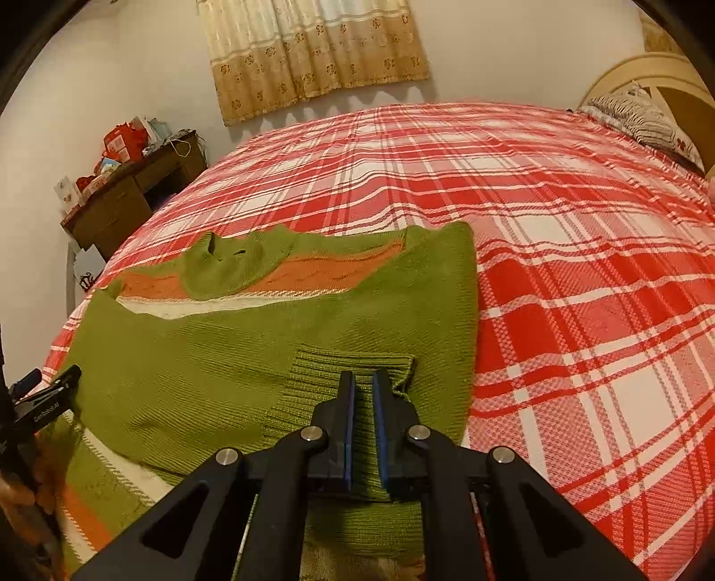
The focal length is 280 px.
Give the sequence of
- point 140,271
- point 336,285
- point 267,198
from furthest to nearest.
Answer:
point 267,198 → point 140,271 → point 336,285

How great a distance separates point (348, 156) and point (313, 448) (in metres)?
0.429

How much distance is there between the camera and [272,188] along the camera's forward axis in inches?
14.84

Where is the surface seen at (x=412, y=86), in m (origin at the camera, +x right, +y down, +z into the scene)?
(0.358, -1.515, 1.416)

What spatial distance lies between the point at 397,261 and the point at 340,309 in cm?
4.2

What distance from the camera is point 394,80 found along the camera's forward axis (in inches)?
53.47

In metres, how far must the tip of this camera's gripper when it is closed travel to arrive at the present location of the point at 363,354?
0.016

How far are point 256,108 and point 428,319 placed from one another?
213.5 centimetres

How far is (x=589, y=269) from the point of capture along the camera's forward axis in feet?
0.496

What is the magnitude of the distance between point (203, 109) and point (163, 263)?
216.9 cm

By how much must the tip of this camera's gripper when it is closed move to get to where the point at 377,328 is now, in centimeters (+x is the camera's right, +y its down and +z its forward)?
(0.7, -2.6, 0.1)

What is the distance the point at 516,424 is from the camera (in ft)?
0.332

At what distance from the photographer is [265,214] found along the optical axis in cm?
30.9

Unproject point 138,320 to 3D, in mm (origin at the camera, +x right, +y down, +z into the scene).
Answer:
(-210, 13, 197)

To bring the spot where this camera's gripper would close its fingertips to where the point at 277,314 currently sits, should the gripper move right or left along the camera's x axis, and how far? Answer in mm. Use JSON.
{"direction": "left", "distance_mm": 51}

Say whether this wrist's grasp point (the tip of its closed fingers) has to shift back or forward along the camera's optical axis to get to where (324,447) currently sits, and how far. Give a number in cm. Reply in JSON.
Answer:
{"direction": "back", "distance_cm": 5.5}

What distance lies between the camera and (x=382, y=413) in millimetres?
88

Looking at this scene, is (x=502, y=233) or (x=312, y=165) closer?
(x=502, y=233)

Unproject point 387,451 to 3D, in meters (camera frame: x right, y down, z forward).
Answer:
(0.008, 0.042, 0.073)

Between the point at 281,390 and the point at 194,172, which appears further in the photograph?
the point at 194,172

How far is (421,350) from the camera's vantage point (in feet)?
0.387

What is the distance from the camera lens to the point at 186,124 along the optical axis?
1.545 metres

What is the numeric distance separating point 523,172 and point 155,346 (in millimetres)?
422

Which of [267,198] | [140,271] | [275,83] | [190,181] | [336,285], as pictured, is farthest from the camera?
[190,181]

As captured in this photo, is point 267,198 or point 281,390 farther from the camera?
point 267,198

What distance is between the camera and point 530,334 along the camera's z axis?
13.1 cm

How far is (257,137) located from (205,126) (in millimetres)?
1223
